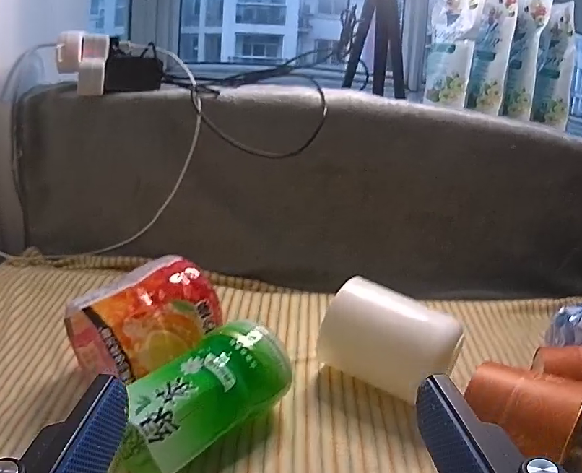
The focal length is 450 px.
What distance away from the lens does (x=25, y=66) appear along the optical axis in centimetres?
50.5

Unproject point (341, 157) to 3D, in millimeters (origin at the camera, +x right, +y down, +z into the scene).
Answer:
(54, -85, 469)

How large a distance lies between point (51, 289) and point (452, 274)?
45.8cm

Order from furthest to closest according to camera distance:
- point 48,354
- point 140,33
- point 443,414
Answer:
point 140,33 > point 48,354 > point 443,414

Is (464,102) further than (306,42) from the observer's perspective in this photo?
No

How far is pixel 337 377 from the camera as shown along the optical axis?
0.338 metres

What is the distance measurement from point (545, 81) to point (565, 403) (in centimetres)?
59.2

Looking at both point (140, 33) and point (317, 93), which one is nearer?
point (317, 93)

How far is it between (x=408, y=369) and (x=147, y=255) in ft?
1.090

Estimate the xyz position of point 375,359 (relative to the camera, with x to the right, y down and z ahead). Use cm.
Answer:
(6.0, 8.7, 30.3)

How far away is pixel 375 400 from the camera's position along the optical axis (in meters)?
0.316

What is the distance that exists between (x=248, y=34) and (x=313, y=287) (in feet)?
3.096

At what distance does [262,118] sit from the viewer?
0.453 metres

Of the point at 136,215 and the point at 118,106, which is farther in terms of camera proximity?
the point at 136,215

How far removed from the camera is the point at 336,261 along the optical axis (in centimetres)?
50.3

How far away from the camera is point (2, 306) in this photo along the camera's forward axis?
372 millimetres

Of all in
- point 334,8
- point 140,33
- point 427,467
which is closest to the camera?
point 427,467

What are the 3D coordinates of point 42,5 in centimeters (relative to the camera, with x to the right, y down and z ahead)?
(-36.4, -35.2, 52.2)

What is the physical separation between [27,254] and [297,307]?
34.3 cm

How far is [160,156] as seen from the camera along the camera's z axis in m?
0.465

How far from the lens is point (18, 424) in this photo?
0.246 metres

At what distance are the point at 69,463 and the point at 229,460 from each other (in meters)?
0.205

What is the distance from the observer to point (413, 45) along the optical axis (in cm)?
115.7
